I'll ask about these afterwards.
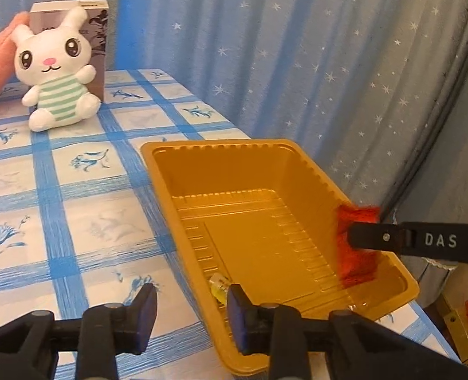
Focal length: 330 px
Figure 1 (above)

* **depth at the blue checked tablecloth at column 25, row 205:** 0.330m
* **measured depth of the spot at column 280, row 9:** 0.732m
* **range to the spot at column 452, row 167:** 0.960m
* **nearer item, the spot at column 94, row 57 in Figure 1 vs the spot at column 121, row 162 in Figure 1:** the spot at column 121, row 162 in Figure 1
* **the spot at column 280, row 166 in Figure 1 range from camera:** 0.457m
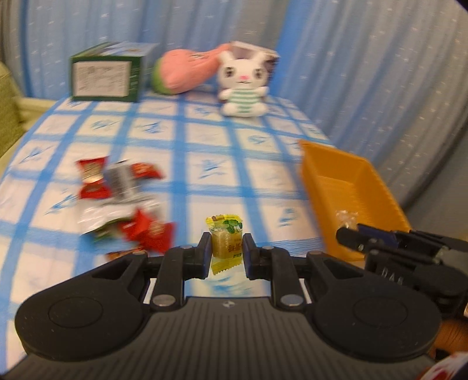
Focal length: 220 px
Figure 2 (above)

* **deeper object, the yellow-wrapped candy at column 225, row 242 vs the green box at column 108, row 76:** the green box
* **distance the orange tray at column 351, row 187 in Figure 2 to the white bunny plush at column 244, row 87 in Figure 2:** 0.366m
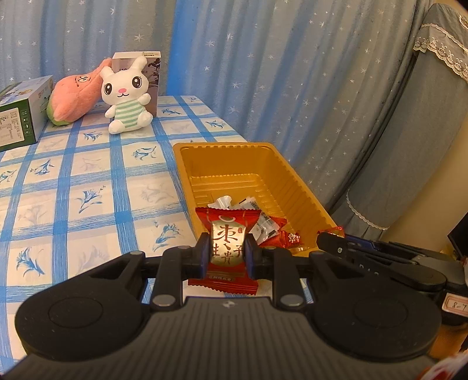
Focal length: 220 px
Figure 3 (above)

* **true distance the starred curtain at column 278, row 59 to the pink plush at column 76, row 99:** 0.699m
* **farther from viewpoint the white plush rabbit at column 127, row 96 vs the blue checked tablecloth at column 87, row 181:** the white plush rabbit
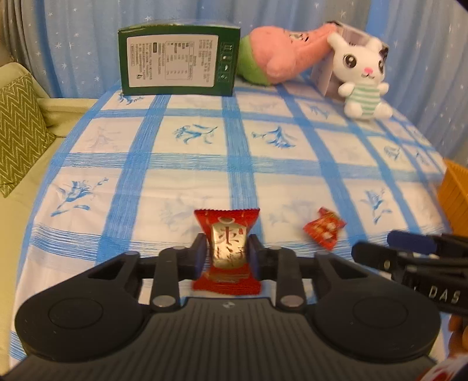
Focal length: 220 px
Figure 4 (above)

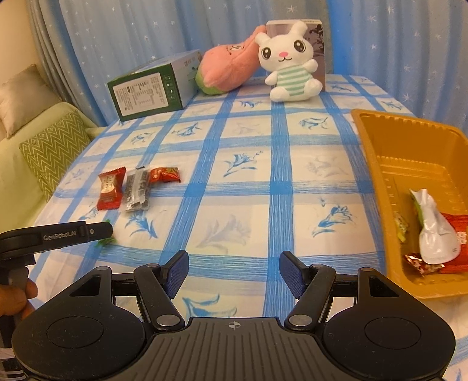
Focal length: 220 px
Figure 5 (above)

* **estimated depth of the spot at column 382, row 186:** 0.174m
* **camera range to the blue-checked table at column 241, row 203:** 0.277m
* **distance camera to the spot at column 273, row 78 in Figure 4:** 0.391m
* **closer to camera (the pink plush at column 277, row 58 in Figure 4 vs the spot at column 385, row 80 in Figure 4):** the pink plush at column 277, row 58 in Figure 4
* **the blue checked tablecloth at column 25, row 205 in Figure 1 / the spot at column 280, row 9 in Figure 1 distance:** 0.713m
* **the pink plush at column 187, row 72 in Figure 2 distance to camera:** 0.532m
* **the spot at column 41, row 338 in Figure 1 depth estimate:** 0.071m
